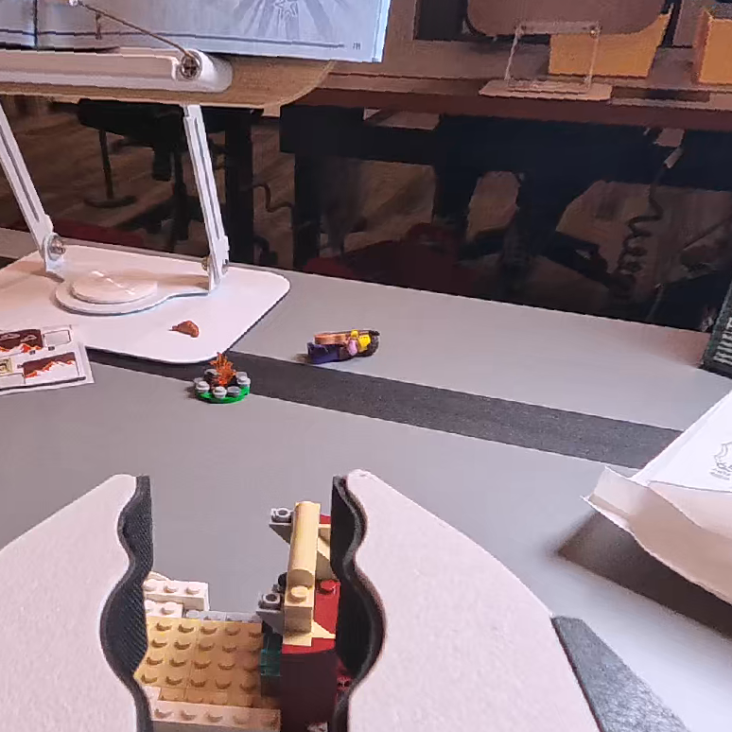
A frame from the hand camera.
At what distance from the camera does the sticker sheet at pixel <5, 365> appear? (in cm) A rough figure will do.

46

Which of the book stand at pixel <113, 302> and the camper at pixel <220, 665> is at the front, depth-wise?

camper

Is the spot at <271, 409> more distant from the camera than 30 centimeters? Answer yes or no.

Yes.

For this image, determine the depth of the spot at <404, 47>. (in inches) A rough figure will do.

83

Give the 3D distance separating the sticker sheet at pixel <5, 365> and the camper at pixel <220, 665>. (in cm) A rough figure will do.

30

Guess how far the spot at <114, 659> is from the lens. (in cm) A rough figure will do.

9

